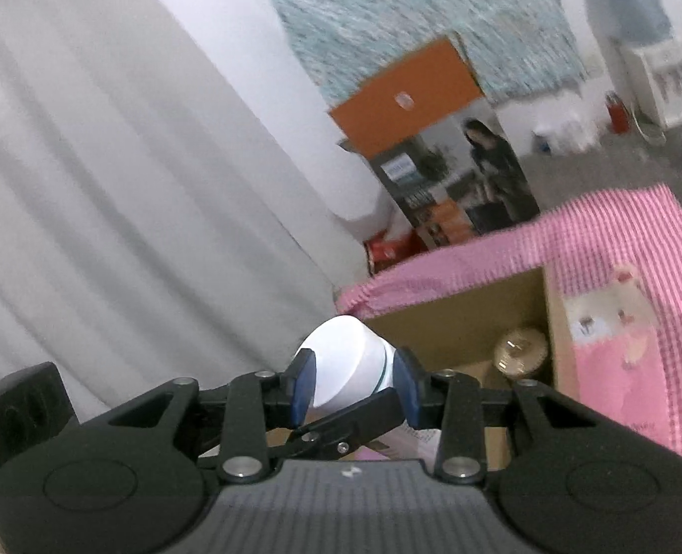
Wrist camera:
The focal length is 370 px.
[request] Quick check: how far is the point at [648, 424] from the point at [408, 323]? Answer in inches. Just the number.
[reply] 11.1
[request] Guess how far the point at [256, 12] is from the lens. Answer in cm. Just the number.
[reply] 155.1
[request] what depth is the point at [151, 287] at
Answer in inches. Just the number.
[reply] 48.0
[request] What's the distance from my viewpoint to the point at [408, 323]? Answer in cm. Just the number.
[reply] 41.2
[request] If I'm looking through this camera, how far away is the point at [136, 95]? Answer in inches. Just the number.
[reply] 47.8
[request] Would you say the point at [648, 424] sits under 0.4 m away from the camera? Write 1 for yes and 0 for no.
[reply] 1
